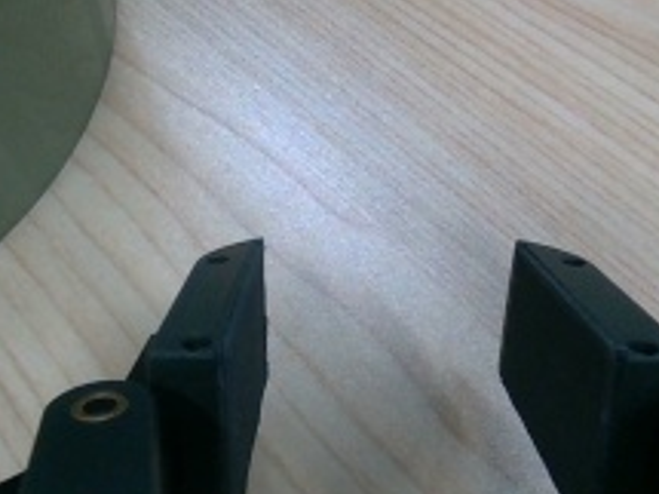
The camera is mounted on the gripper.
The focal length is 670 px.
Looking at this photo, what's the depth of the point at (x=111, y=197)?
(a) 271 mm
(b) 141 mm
b
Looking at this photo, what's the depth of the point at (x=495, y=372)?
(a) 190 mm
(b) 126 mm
b
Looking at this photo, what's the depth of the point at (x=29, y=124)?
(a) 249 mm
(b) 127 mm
b
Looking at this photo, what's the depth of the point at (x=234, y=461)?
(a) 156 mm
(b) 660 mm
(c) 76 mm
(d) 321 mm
c
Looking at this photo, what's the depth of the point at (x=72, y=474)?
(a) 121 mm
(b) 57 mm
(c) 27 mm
b
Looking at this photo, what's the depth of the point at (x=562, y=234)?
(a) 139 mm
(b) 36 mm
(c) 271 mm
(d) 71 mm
a
